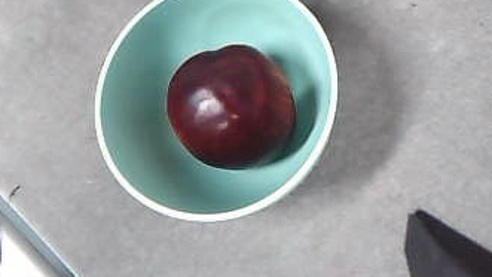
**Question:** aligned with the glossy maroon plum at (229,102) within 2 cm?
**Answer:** Nope

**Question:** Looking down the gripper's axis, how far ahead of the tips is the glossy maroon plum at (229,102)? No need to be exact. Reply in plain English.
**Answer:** Counting only the direction the gripper points, the glossy maroon plum at (229,102) is ahead of the jaw tips by 17 cm.

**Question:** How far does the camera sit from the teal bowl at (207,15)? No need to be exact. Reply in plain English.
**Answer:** Along the camera's viewing axis, the teal bowl at (207,15) is 35 cm out.

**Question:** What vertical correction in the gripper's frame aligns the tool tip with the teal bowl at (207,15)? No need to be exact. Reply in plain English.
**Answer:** For the arm to point straight at the teal bowl at (207,15), its up/down shift in the end effector's frame is 3 cm down.

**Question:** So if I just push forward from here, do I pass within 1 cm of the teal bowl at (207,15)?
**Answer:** Nope

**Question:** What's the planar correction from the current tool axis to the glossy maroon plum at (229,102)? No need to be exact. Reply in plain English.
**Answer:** Aligning the claw with the glossy maroon plum at (229,102) in the gripper frame takes 1 cm to the right and 5 cm down.

